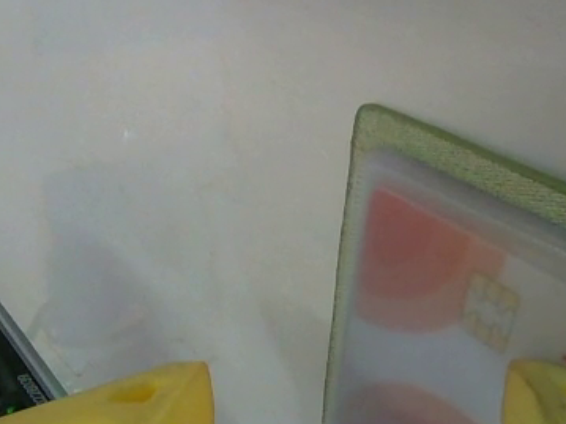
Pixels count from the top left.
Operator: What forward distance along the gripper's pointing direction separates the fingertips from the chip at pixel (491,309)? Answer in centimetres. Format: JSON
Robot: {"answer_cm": 0.6}
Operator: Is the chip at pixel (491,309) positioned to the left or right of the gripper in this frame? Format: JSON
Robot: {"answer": "right"}
